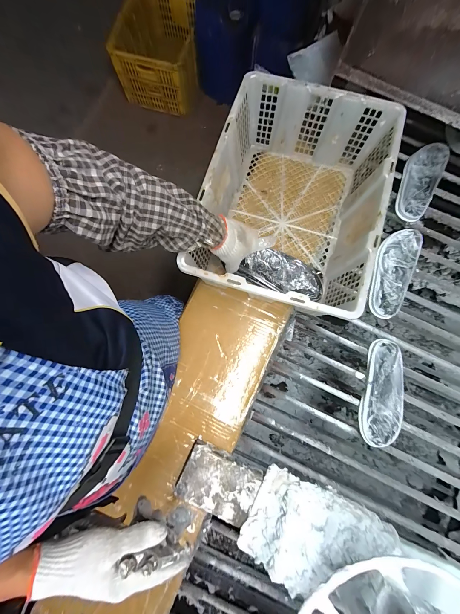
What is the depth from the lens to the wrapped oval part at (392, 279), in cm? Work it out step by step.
Opposite edges: (407, 228), (381, 319)
Actual span across the view: about 25.2 cm
Apparent span = sqrt((407 - 381)^2 + (319 - 228)^2) = 95 px
Focal length: about 250 px
Distance from the camera = focal length * actual span / apparent span = 250 * 25.2 / 95 = 66.3 cm
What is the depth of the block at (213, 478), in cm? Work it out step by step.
Opposite edges: (183, 466), (253, 501)
Actual span across the view: about 16.9 cm
Apparent span = sqrt((253 - 183)^2 + (501 - 466)^2) = 78 px
Distance from the camera = focal length * actual span / apparent span = 250 * 16.9 / 78 = 54.2 cm
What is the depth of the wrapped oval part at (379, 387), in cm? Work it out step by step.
Opposite edges: (383, 339), (379, 448)
Actual span across the view: about 26.7 cm
Apparent span = sqrt((383 - 379)^2 + (448 - 339)^2) = 109 px
Distance from the camera = focal length * actual span / apparent span = 250 * 26.7 / 109 = 61.2 cm
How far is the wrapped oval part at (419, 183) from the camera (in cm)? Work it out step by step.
Opposite edges: (438, 142), (403, 221)
Actual span across the view: about 24.7 cm
Apparent span = sqrt((438 - 403)^2 + (221 - 142)^2) = 86 px
Distance from the camera = focal length * actual span / apparent span = 250 * 24.7 / 86 = 71.8 cm
